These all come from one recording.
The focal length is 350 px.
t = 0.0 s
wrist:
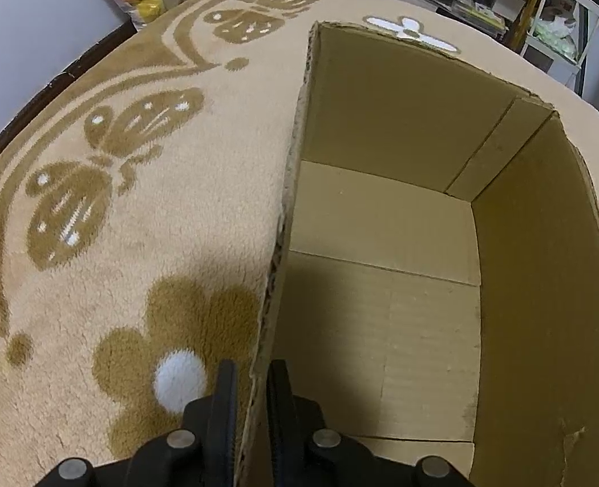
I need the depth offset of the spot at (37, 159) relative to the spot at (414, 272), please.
The spot at (37, 159) is farther by 3.9 centimetres.
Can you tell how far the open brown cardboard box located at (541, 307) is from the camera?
About 14.9 centimetres from the camera.
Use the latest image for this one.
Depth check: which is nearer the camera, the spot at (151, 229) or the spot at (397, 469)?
Closer: the spot at (397, 469)
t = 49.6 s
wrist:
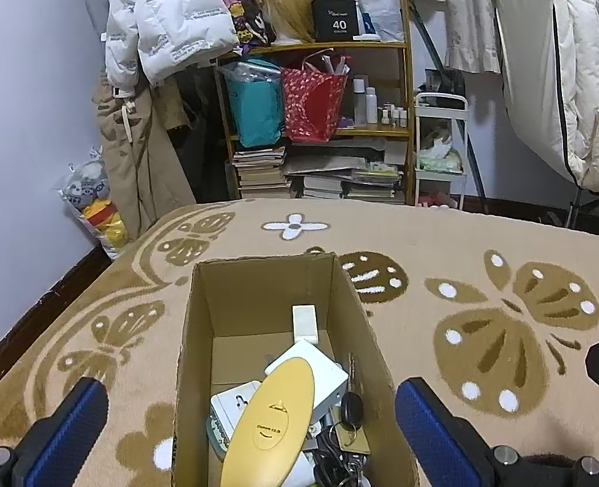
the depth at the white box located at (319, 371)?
It's roughly 28.7 centimetres from the lens.
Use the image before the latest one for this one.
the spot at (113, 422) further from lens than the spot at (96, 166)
no
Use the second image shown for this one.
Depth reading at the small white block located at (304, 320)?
About 35.0 centimetres.
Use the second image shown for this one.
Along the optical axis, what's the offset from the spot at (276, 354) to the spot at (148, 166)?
82.3 centimetres behind.
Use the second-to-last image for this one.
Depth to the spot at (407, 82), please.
That's 16.1 centimetres.
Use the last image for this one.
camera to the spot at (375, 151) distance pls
It's 129.5 centimetres away.
